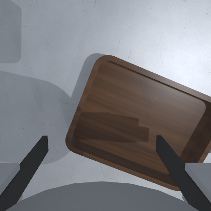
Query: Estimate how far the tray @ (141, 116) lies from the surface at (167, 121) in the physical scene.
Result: Around 0.022 metres
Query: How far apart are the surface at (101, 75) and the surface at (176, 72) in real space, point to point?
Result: Around 0.059 metres
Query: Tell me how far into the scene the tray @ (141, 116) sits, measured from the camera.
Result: Around 0.160 metres
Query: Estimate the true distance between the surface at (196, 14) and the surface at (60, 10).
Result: Around 0.100 metres
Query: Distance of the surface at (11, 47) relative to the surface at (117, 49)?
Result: Around 0.082 metres
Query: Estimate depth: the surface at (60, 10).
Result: Around 0.143 metres
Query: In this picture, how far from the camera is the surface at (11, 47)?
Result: Around 0.149 metres
